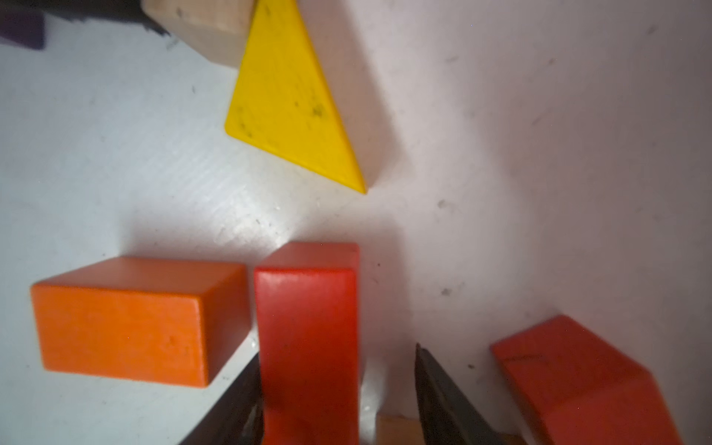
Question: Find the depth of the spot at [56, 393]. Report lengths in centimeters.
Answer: approx. 12.1 centimeters

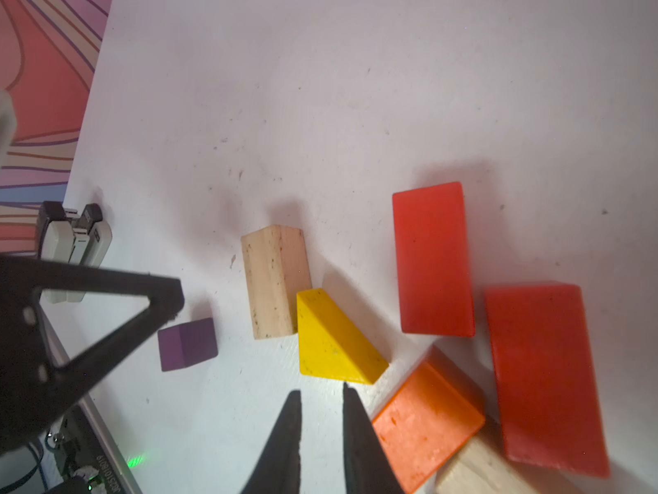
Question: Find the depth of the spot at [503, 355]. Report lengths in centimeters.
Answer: approx. 10.9 centimeters

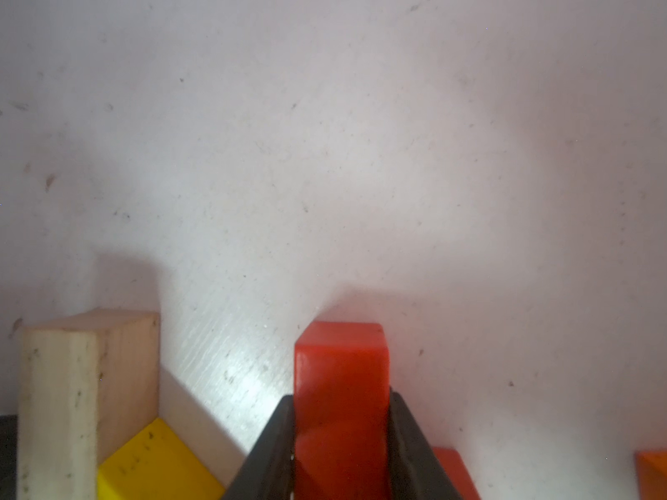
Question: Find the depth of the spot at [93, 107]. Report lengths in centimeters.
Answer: approx. 12.1 centimeters

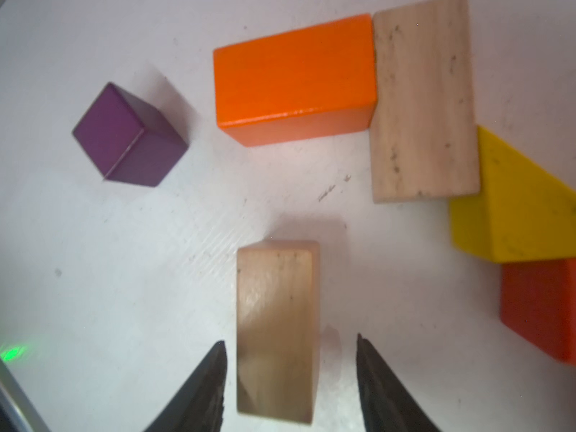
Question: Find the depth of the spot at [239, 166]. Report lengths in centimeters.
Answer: approx. 12.2 centimeters

